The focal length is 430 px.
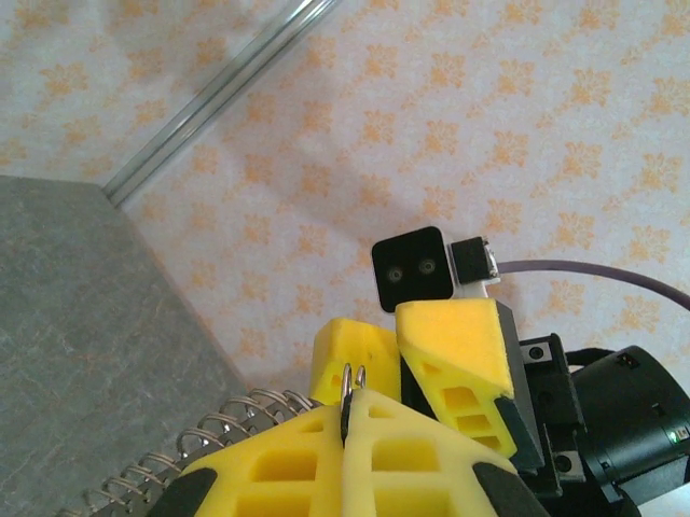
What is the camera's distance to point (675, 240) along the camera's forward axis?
21.69 inches

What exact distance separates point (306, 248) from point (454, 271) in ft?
1.511

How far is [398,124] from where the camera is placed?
2.017 feet

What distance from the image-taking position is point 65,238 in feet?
1.797

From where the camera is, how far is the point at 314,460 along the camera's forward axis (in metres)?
0.067

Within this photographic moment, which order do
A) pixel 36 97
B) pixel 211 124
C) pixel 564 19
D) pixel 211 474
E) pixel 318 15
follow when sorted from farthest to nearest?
pixel 211 124
pixel 318 15
pixel 564 19
pixel 36 97
pixel 211 474

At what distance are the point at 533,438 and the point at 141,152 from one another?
70.2 centimetres

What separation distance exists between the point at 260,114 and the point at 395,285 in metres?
0.515

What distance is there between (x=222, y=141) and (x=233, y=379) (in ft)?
1.232

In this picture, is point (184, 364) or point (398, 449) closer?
point (398, 449)

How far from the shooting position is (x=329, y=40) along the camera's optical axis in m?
0.623

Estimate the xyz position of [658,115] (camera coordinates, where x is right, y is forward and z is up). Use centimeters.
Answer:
(41.0, 54.1, 18.5)

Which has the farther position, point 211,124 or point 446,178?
point 211,124

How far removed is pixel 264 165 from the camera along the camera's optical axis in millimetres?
665

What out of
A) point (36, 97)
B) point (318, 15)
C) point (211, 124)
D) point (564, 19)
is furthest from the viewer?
point (211, 124)

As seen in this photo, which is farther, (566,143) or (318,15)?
(318,15)

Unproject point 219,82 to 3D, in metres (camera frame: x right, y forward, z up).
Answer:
(-0.183, 0.640, 0.269)

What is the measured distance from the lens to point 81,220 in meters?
0.595

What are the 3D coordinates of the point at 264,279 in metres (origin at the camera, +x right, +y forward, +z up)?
(-0.121, 0.685, -0.032)

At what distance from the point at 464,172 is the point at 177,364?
0.479 m

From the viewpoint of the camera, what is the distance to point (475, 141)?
594 mm

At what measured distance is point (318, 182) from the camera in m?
0.649

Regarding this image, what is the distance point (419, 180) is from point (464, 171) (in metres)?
0.063
